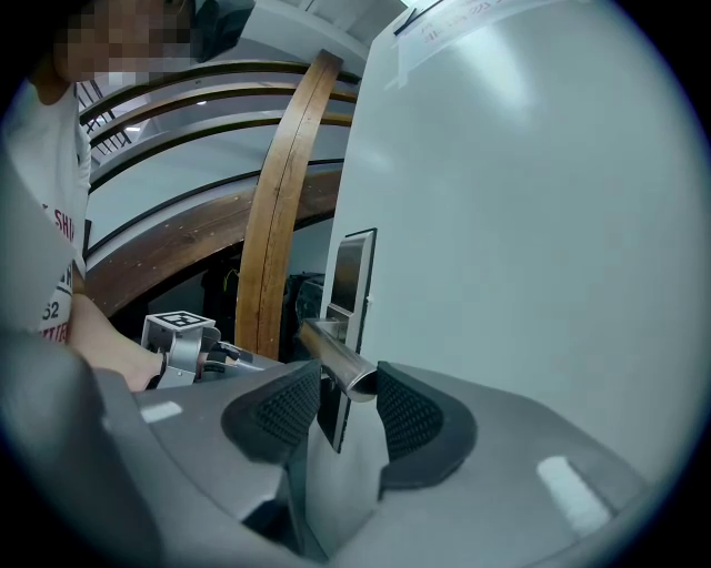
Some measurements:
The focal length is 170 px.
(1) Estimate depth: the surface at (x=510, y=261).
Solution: The camera is 3.4 in from the surface at (x=510, y=261).
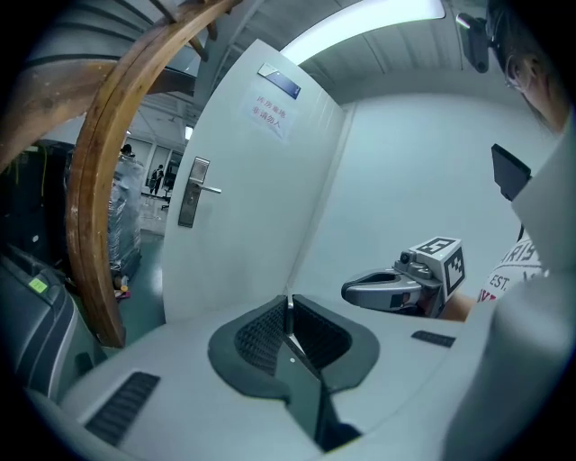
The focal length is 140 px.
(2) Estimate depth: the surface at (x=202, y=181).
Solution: The camera is 22.3 in from the surface at (x=202, y=181).
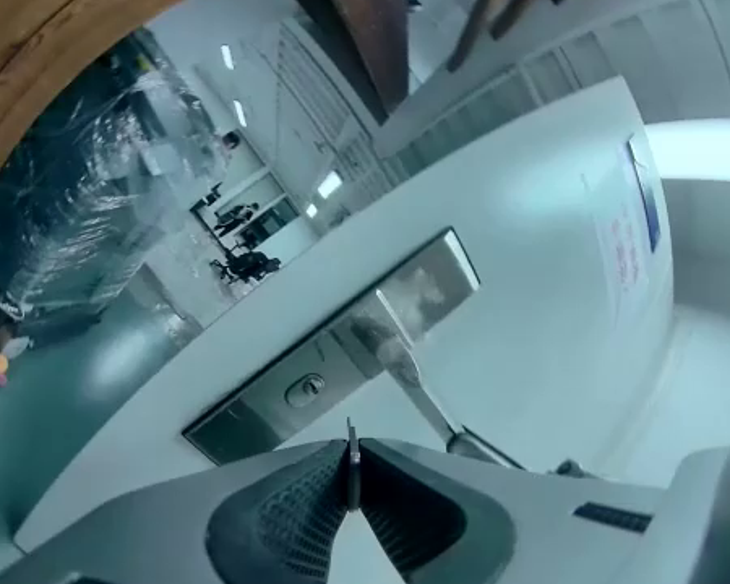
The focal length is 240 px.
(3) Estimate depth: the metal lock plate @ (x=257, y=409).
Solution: The camera is 7.5 in from the metal lock plate @ (x=257, y=409).
